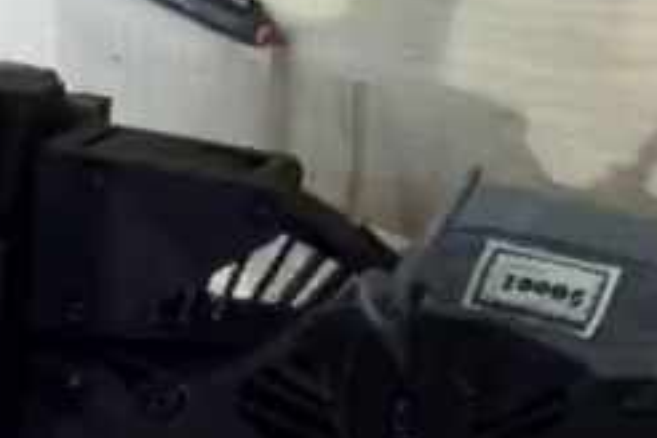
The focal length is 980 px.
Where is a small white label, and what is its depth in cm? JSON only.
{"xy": [551, 289], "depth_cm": 23.9}
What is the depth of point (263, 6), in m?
0.33
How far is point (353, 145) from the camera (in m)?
0.32
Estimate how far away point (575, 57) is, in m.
0.27
